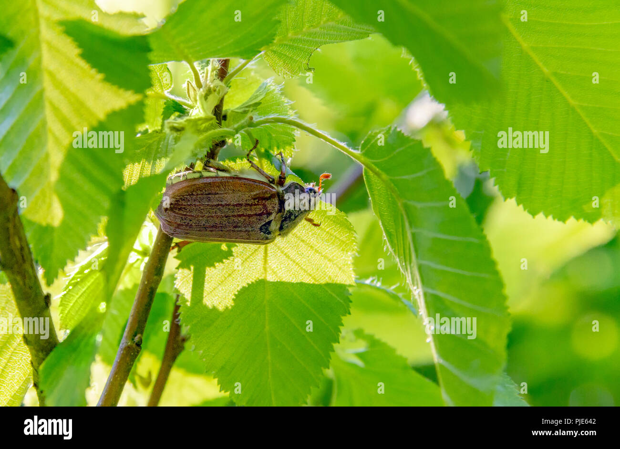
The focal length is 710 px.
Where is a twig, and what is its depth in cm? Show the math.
Pixel: (137, 320)
Endpoints: (108, 405), (167, 234)
Size in the image = √((167 − 108)² + (405 − 234)²) = 181 px
Real size ≈ 3.3 cm
Distance from the camera = focal length × real size ÷ size in the image = 710 × 3.3 ÷ 181 = 12.9 cm
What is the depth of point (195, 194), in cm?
14.8
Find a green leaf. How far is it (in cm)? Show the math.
Pixel: (440, 262)
Endpoints: (388, 130), (492, 399)
Size in the image = √((492 − 388)² + (399 − 130)²) = 288 px
Real size ≈ 4.7 cm
Distance from the camera = focal length × real size ÷ size in the image = 710 × 4.7 ÷ 288 = 11.6 cm
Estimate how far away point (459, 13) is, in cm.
9.0
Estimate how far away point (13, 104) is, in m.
0.102
